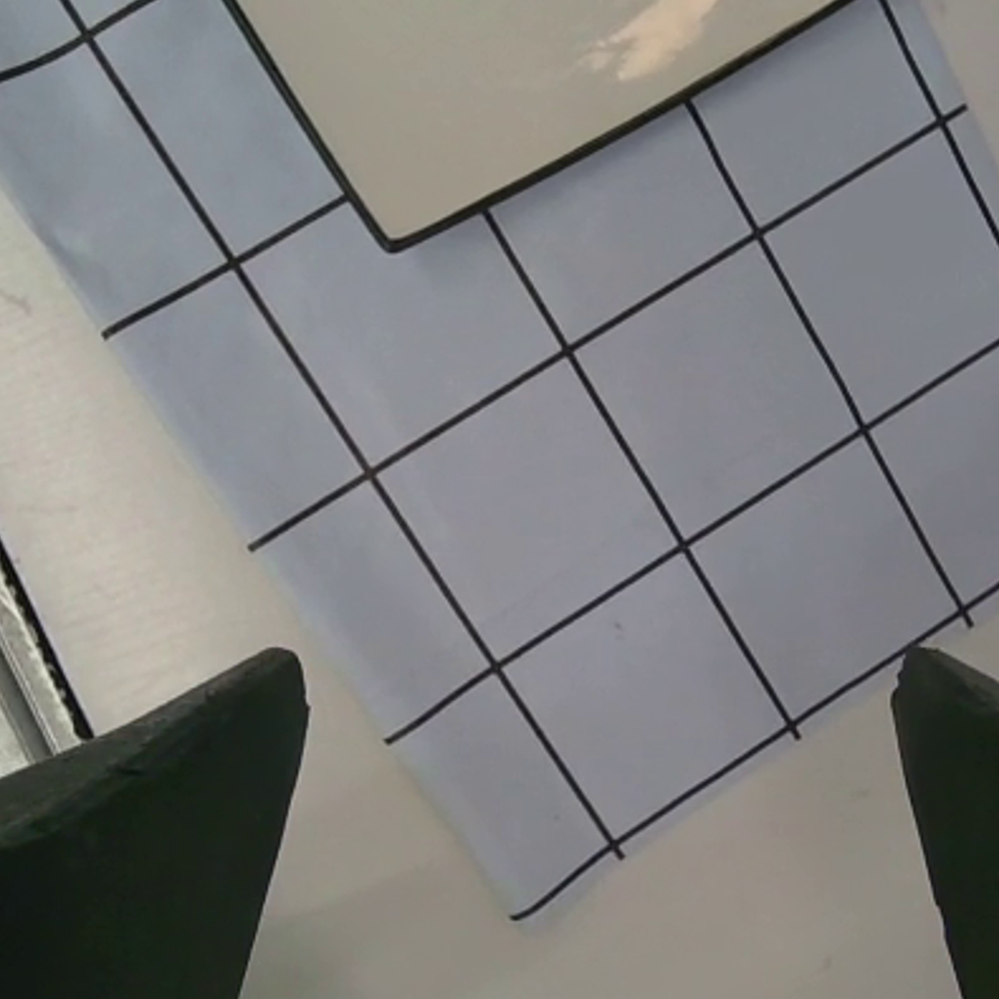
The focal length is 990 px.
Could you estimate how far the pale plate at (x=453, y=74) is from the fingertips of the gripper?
approx. 26.3 centimetres
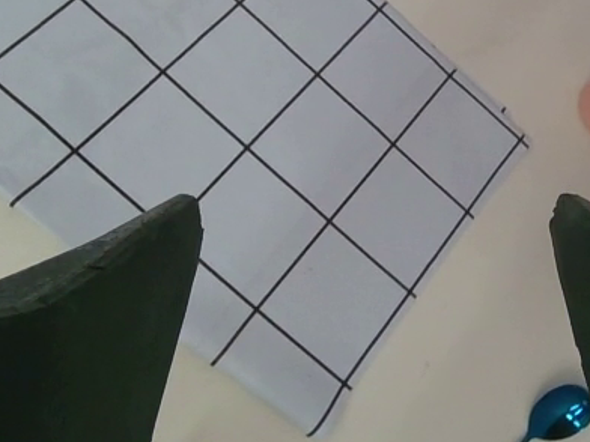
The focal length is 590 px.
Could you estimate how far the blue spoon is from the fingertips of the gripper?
approx. 38.6 centimetres
